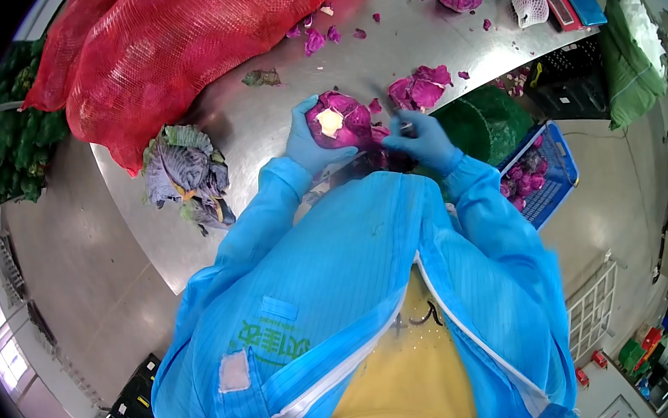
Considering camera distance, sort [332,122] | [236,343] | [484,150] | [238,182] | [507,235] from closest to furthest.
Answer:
1. [236,343]
2. [507,235]
3. [332,122]
4. [238,182]
5. [484,150]

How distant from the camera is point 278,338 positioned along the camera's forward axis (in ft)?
0.55

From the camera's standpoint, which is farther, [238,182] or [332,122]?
[238,182]

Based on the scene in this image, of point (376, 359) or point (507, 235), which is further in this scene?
point (507, 235)

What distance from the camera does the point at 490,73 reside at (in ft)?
1.62

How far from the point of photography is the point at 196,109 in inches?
22.78

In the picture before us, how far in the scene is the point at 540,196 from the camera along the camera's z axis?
1.30 m

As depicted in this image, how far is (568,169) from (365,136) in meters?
1.50

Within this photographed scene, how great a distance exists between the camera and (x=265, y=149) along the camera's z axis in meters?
0.57

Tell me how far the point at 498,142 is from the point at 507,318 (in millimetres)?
1132

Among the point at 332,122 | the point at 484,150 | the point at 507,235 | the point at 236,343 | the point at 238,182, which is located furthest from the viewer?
the point at 484,150

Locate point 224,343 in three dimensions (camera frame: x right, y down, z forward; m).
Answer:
(-0.084, 0.098, 0.160)

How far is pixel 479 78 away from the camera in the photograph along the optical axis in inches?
19.75

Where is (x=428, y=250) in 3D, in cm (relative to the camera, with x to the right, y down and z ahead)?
(7.6, 3.3, 19.5)

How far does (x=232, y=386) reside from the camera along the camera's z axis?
0.12 metres

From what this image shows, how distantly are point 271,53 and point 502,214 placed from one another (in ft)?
1.92

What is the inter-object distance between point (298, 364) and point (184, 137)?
1.536 ft

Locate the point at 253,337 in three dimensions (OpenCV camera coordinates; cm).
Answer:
(-6.2, 9.3, 16.6)

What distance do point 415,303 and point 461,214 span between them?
0.26m

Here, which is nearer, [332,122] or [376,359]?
[376,359]

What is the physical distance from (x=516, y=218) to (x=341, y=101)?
35.7 centimetres

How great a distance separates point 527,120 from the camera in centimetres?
105.8

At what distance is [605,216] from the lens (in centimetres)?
135.8
